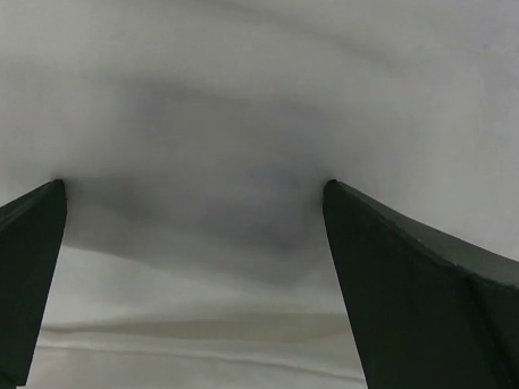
| end effector to the white cloth at [194, 65] axial | 0.020 m. |
